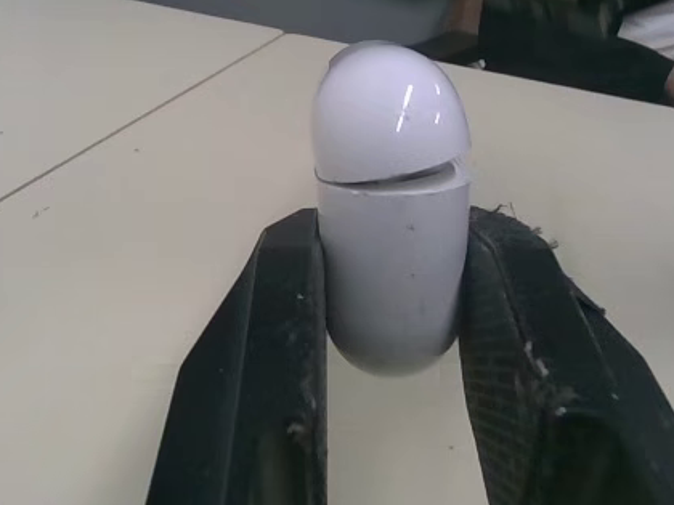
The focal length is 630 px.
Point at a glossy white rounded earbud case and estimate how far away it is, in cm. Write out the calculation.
Position in the image: (389, 116)
Endpoints: (391, 44), (391, 372)
Apparent size = 372 - 44 = 328 px
True size ≈ 4.2 cm
Distance = focal length × true size / apparent size = 630 × 4.2 / 328 = 8.1 cm
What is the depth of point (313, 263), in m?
0.08
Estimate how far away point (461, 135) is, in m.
0.08
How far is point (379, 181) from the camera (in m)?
0.08
